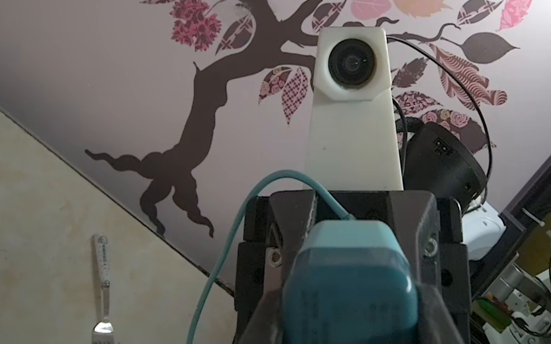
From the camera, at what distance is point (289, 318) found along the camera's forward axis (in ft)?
0.29

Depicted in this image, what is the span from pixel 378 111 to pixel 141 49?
2.021 feet

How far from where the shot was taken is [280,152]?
0.73 metres

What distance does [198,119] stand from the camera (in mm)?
739

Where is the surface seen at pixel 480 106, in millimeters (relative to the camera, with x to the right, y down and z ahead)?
(350, -101, 659)

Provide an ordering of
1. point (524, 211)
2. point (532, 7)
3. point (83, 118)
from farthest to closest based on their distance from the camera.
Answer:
1. point (83, 118)
2. point (524, 211)
3. point (532, 7)

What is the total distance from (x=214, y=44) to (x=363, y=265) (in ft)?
2.16

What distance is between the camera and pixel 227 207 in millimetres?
777

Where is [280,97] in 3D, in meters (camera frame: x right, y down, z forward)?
(0.011, -0.120, 0.707)

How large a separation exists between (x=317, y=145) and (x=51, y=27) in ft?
2.28

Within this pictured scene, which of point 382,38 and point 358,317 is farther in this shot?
point 382,38

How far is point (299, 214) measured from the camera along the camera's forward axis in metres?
0.17

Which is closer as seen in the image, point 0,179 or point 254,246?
point 254,246

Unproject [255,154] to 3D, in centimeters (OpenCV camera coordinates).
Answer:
(-2.9, -3.2, 74.2)

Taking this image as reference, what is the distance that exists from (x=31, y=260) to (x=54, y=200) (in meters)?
0.10

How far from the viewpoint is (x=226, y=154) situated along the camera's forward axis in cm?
75.0

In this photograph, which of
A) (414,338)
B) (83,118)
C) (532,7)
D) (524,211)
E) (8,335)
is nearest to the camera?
(414,338)

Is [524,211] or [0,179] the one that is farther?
[524,211]

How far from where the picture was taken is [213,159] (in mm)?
756

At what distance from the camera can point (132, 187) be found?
0.79 meters

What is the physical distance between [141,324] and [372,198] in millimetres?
482

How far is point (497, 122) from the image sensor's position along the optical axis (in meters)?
0.66

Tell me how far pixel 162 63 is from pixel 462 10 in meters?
0.51
